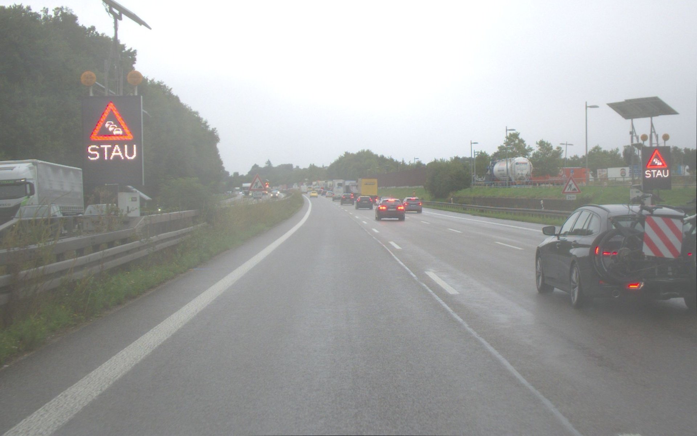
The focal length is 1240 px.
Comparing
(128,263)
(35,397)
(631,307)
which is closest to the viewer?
(35,397)

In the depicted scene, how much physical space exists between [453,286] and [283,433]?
13.8m

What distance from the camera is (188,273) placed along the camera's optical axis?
949 inches

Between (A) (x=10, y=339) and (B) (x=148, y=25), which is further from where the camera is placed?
(B) (x=148, y=25)

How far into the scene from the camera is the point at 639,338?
1474 centimetres

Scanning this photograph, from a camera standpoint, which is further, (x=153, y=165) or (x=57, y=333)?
(x=153, y=165)

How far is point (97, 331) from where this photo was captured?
14613 mm

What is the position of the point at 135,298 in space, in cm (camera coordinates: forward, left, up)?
(1782, 302, -121)

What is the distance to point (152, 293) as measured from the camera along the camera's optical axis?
1951cm

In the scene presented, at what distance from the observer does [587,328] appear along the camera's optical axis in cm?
1534

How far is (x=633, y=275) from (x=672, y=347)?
1107 mm

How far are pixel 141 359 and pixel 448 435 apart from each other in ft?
15.5

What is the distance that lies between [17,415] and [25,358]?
2.85 metres

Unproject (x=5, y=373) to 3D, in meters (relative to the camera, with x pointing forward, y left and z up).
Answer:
(11.04, 3.02, -1.41)

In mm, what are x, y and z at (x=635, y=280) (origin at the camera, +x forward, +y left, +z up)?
(14715, -3424, -789)

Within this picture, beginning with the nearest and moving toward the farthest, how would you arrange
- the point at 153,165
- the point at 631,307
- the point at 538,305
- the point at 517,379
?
the point at 517,379 → the point at 631,307 → the point at 538,305 → the point at 153,165

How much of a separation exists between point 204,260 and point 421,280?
18.5 ft

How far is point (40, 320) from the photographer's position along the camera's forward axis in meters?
13.3

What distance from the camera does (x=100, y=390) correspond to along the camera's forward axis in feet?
33.2

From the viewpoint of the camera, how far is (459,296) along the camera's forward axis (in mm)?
19817

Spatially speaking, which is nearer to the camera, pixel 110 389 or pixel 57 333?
pixel 110 389

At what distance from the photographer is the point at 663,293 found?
573 inches

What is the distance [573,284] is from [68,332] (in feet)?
25.2
